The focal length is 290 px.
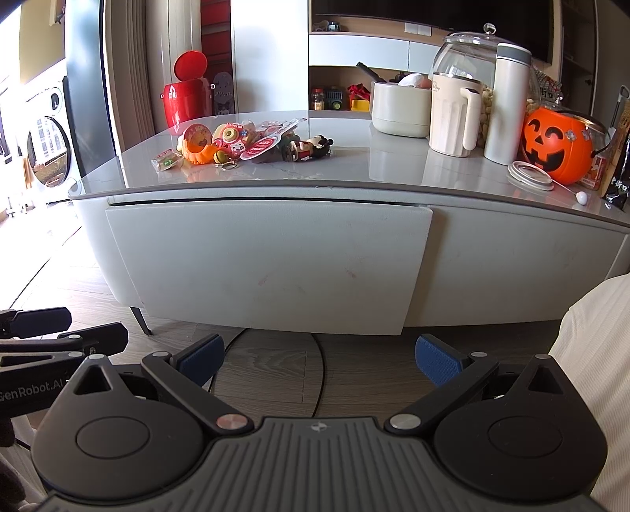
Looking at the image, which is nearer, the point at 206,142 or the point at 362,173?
the point at 362,173

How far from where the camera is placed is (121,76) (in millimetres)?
1063

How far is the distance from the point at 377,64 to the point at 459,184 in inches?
58.78

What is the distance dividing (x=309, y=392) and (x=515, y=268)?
16.94 inches

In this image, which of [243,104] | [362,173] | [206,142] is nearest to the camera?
[362,173]

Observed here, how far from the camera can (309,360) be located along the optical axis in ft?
1.96

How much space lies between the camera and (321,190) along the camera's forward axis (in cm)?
33.4

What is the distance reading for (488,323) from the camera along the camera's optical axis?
1.506 ft

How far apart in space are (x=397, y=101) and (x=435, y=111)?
9.1 centimetres

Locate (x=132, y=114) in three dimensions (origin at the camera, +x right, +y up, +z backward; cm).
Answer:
(-103.1, 83.9, -123.6)

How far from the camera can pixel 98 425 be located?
43 millimetres

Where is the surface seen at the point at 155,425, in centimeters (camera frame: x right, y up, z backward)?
(-3.5, -3.4, -4.9)

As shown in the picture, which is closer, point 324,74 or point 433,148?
point 433,148

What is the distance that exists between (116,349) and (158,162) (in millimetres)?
348

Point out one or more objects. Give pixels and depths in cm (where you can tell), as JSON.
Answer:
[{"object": "cable", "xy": [323, 374]}, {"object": "white jug", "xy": [453, 118], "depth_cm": 39.3}, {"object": "orange pumpkin bucket", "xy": [557, 149], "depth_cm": 33.6}, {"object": "flask", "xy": [508, 106], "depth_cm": 37.0}]

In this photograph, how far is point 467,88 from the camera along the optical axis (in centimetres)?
34.3

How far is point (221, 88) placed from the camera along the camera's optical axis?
1.63 meters

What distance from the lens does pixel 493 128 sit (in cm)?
40.8
